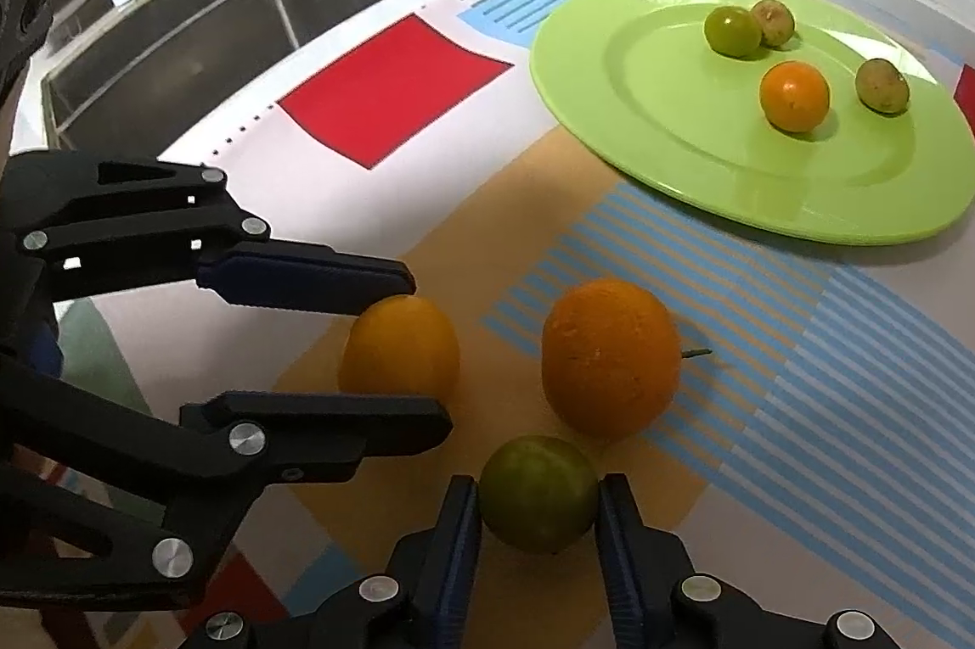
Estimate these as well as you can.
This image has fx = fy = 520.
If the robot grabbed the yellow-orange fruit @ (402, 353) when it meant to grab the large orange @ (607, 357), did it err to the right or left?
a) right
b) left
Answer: b) left
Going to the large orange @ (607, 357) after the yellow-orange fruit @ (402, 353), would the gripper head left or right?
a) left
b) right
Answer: b) right
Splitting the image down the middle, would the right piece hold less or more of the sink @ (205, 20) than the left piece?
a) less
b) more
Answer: a) less
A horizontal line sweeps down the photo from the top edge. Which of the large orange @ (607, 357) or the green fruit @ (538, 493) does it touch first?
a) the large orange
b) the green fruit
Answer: a) the large orange
